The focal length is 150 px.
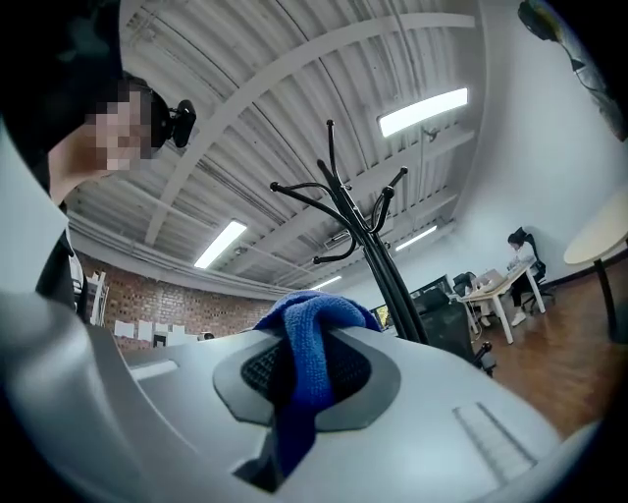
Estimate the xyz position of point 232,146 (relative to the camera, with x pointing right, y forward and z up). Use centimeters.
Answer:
(-91.0, 138.5, 116.9)

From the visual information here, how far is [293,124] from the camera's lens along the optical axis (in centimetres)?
135.9

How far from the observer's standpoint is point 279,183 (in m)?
1.974

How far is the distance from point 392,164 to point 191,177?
279.6cm

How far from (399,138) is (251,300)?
4.579 m

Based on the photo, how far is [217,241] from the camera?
162.7 centimetres

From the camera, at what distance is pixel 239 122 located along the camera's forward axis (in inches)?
46.89

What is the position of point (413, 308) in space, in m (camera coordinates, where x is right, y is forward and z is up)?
(0.198, 0.244, -0.117)

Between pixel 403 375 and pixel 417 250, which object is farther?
pixel 417 250

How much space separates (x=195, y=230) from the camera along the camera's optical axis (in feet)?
6.957

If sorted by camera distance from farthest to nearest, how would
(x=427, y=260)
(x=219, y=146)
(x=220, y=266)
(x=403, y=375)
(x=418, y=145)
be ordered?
1. (x=427, y=260)
2. (x=220, y=266)
3. (x=418, y=145)
4. (x=219, y=146)
5. (x=403, y=375)

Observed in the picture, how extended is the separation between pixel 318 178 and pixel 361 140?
79.0 cm

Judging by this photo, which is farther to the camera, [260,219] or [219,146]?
[260,219]

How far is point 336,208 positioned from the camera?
2.181 meters

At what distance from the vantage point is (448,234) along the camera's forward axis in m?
3.727

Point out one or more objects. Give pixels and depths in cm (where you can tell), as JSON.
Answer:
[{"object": "blue cloth", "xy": [309, 360]}, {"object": "rack", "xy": [378, 260], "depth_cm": 30.3}]

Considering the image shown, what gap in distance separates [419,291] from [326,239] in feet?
10.971

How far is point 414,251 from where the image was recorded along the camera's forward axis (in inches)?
164.96
